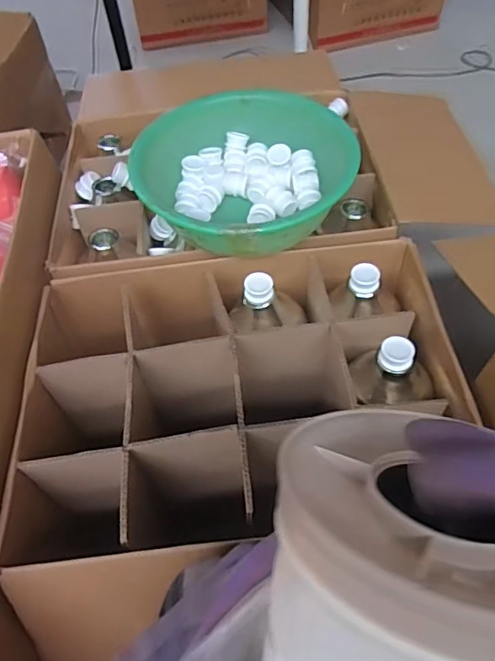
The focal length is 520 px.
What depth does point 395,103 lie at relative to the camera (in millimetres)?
1107

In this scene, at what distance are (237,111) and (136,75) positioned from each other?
460 millimetres

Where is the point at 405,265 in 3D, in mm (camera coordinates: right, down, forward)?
(267, -111, 885)

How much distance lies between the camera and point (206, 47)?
6.979 ft

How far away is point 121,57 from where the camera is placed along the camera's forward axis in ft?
4.830

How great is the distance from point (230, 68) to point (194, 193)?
0.591 meters

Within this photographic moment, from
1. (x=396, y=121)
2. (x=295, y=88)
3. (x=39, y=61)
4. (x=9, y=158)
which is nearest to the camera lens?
(x=9, y=158)

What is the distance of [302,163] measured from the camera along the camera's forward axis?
0.918 metres

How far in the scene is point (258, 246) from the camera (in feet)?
2.578

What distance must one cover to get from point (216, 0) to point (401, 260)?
5.517ft

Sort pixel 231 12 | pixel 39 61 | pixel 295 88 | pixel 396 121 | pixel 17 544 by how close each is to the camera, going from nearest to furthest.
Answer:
pixel 17 544 → pixel 396 121 → pixel 295 88 → pixel 39 61 → pixel 231 12

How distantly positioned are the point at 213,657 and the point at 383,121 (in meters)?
1.054

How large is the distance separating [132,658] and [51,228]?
0.748m

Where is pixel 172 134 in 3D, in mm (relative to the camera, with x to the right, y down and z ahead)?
(-129, -339, 905)

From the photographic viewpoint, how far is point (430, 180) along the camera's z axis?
39.95 inches

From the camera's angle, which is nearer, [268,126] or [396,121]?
[268,126]

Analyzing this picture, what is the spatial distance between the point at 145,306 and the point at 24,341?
21.6cm

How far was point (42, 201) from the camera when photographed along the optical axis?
36.31 inches

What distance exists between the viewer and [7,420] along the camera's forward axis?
686 millimetres

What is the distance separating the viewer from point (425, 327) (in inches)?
31.35

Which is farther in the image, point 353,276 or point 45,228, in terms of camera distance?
point 45,228

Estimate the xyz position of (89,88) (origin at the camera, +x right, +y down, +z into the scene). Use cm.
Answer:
(-37.3, -57.1, 123.4)

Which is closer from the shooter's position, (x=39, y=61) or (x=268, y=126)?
(x=268, y=126)
